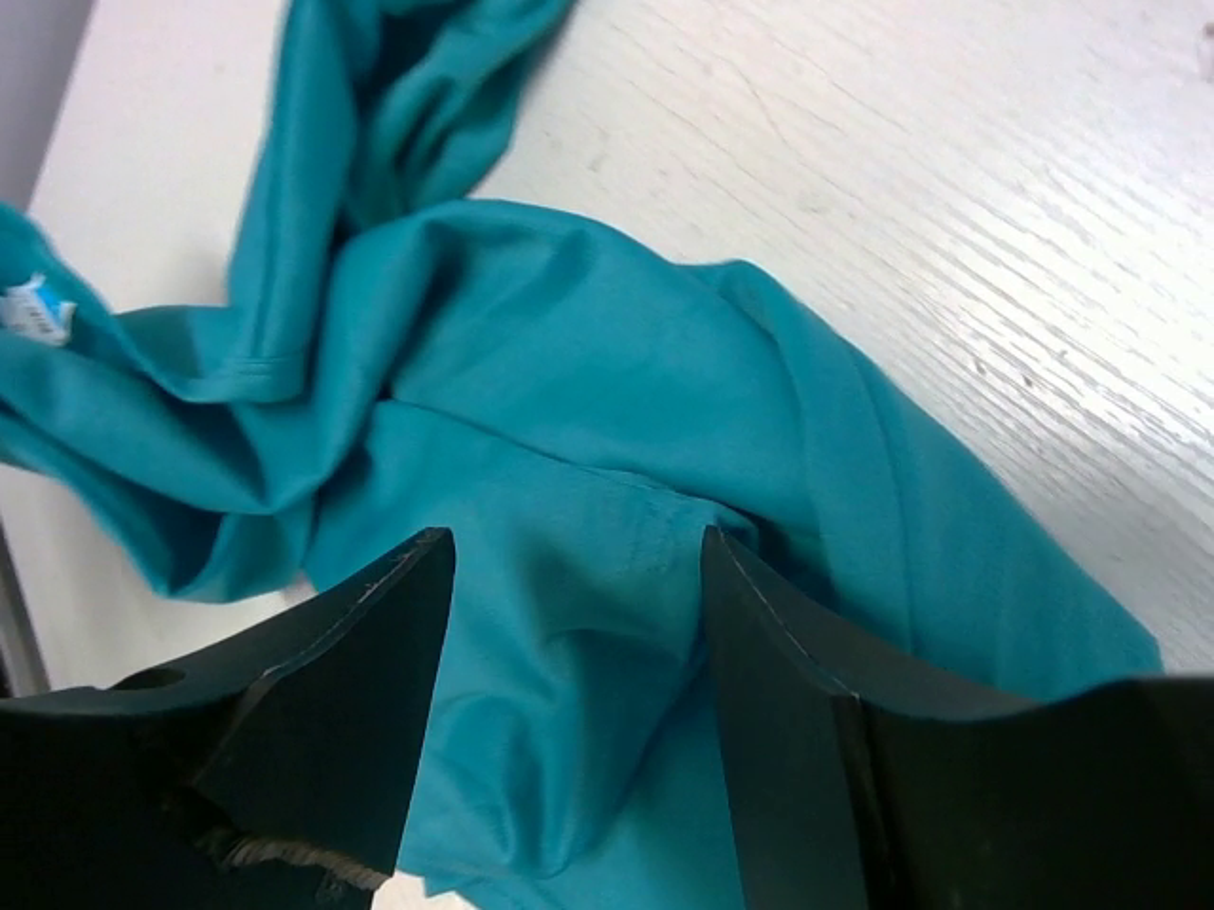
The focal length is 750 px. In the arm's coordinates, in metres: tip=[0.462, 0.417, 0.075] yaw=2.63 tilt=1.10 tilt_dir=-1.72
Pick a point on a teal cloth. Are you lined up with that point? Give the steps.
Teal cloth: at (423, 355)
Spot straight below the gripper: (626, 548)
Offset right in the image ≈ -0.076 m
Offset up in the image ≈ 0.055 m
Image right, in the arm's axes = (cos(yaw), sin(yaw)) = (cos(2.63), sin(2.63)) = (-0.872, 0.490)
Image up, in the arm's axes = (-sin(yaw), cos(yaw)) = (-0.490, -0.872)
Move = offset right · image right + offset up · image up = -0.076 · (-0.872, 0.490) + 0.055 · (-0.490, -0.872) = (0.039, -0.085) m
Target = tip + move = (0.462, 0.417) + (0.039, -0.085) = (0.501, 0.332) m
Length of the move = √(0.039² + (-0.085)²) = 0.094 m
Lined up (within 0.02 m)? 0.094 ≥ 0.02, so no
